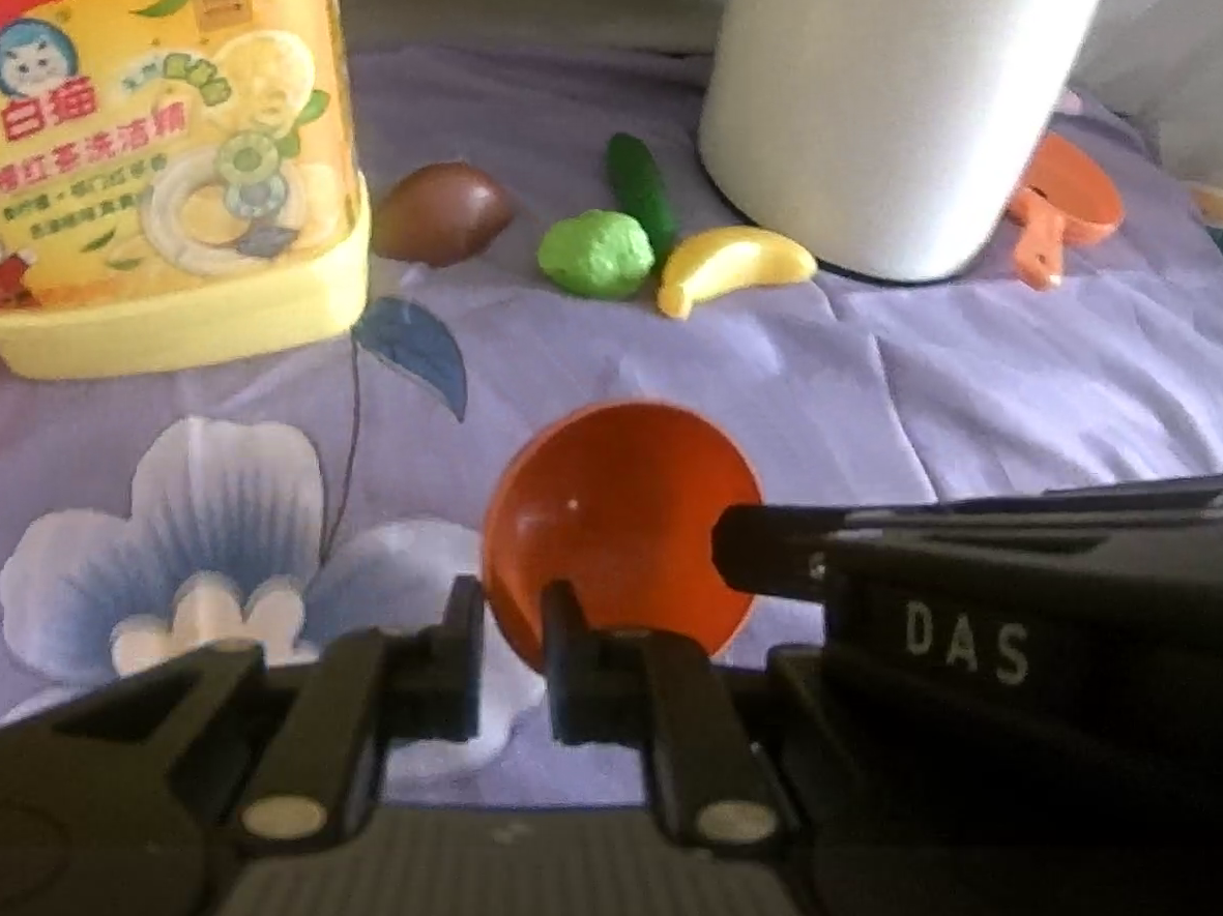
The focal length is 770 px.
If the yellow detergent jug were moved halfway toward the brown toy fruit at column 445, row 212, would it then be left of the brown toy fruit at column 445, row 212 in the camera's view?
yes
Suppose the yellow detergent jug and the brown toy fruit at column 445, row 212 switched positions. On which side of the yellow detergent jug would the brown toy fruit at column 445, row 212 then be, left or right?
left
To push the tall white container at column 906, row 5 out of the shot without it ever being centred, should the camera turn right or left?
left
